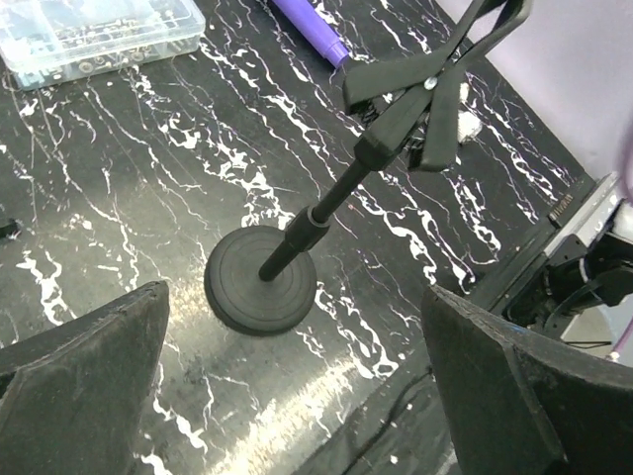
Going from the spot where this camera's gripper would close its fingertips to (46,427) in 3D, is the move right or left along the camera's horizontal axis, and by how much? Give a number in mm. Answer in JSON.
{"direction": "left", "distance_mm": 42}

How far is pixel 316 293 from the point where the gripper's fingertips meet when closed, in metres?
0.290

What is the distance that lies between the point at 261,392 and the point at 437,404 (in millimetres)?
187

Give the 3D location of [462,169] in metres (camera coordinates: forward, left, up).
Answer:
(0.589, -0.198, 0.092)

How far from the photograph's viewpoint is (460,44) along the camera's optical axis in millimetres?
159

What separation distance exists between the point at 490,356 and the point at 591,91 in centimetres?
73.8

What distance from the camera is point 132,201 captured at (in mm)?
399

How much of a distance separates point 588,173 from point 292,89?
1.752 feet

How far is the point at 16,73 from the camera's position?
379mm

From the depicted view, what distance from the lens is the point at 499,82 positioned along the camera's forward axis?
2.311ft

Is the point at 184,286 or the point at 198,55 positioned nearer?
the point at 184,286

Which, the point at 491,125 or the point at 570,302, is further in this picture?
the point at 491,125

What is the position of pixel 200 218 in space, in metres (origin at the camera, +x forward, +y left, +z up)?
(0.419, 0.115, 0.019)

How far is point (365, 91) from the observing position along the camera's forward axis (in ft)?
0.525

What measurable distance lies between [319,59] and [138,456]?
1.627 ft

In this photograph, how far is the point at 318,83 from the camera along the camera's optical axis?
55.1 centimetres

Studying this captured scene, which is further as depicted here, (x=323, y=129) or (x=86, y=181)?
(x=323, y=129)

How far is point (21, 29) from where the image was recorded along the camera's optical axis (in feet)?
1.273

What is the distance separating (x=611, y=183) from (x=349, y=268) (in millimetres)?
522

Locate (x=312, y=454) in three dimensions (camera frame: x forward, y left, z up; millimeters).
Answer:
(374, 4, -191)

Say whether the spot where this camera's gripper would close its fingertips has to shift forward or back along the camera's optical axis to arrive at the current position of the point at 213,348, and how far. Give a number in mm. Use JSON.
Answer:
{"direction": "forward", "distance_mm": 226}

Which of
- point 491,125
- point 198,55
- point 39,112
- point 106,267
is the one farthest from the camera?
point 491,125

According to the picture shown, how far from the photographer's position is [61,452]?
0.081m

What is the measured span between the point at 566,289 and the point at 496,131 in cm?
25.9

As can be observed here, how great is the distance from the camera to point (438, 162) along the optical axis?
0.529ft

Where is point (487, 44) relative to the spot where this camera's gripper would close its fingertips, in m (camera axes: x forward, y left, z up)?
(0.009, -0.070, 0.090)

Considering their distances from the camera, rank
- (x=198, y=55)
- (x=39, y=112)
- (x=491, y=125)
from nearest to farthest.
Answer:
(x=39, y=112), (x=198, y=55), (x=491, y=125)
